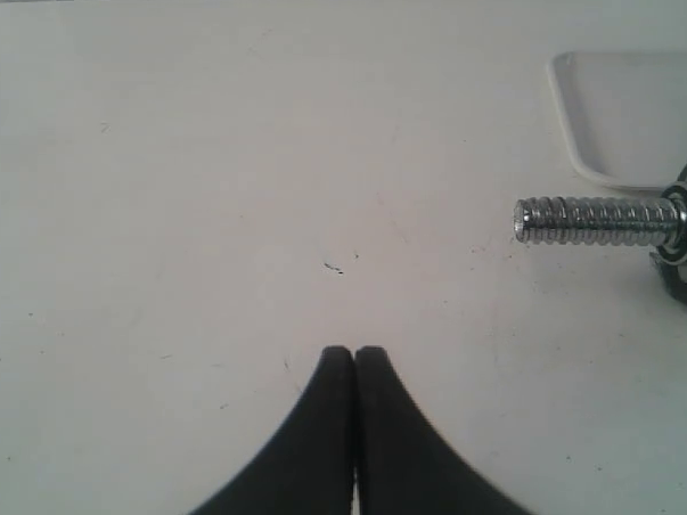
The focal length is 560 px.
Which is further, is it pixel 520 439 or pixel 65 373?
pixel 65 373

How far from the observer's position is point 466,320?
284 mm

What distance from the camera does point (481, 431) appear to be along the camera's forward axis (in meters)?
0.240

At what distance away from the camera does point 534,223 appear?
268mm

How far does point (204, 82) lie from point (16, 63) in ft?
0.657

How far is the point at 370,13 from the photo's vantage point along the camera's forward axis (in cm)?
57.0

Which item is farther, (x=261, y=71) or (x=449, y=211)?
(x=261, y=71)

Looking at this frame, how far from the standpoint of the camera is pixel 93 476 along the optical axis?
0.233 m

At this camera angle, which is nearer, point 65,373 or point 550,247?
point 65,373

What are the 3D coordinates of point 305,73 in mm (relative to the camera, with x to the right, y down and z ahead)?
(-33, -162, 488)

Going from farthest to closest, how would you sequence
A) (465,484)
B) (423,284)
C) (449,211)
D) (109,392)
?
(449,211) > (423,284) > (109,392) > (465,484)

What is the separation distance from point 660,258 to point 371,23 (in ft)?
1.252

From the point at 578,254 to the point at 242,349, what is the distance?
19.1cm

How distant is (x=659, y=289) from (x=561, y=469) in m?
0.123

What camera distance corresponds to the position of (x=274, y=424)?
246 mm

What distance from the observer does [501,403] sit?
9.82 inches

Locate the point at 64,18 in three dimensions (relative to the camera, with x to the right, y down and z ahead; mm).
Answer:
(-305, -261, 611)

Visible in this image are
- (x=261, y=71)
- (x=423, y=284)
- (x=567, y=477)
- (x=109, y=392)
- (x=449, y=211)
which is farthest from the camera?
(x=261, y=71)

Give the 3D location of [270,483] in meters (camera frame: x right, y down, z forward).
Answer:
(-0.009, 0.028, 0.072)

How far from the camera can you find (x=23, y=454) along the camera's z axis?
0.793 feet

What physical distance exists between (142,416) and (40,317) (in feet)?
0.302

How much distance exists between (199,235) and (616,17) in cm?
44.9

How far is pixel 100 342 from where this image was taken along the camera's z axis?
283 mm
